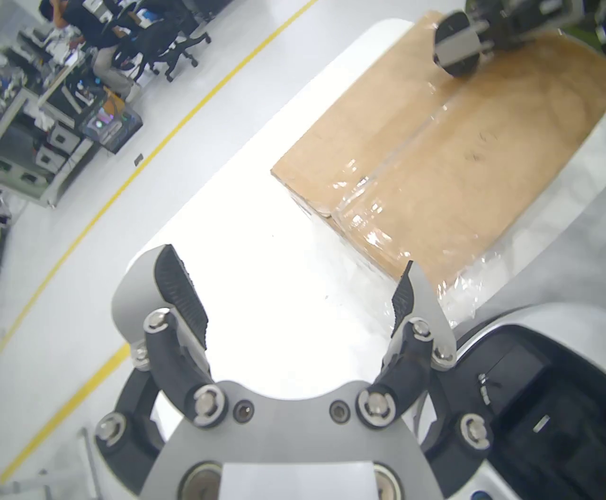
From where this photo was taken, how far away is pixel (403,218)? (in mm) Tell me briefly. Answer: 207 mm.
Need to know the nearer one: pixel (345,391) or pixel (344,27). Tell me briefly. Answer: Pixel (345,391), it seems.
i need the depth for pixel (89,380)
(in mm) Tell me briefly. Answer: Roughly 1486 mm.
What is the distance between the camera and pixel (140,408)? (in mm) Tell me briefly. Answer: I'd estimate 71 mm.
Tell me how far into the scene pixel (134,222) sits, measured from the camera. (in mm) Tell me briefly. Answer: Approximately 1809 mm.
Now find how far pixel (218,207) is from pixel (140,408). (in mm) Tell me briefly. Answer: It's about 532 mm.
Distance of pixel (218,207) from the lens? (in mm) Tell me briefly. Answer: It's about 558 mm away.
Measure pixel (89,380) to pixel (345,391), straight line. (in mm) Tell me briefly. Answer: It comes to 2223 mm.
